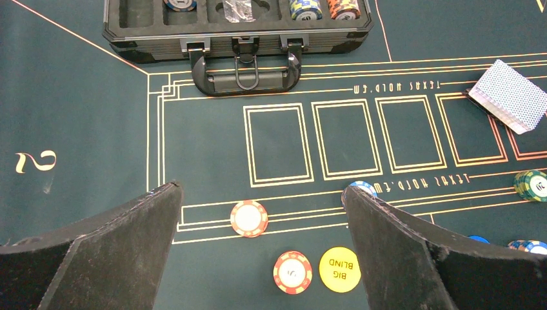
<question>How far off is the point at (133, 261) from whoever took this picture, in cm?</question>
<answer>Around 10.0 centimeters</answer>
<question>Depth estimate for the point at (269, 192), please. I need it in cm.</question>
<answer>Around 34.0 centimeters</answer>
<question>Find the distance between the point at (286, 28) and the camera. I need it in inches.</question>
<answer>Around 13.4 inches</answer>
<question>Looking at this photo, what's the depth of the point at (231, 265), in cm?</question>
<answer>Around 31.4 centimeters</answer>
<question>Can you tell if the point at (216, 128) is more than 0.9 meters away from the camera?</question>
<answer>No</answer>
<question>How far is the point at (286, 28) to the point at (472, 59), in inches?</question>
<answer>Around 11.7 inches</answer>
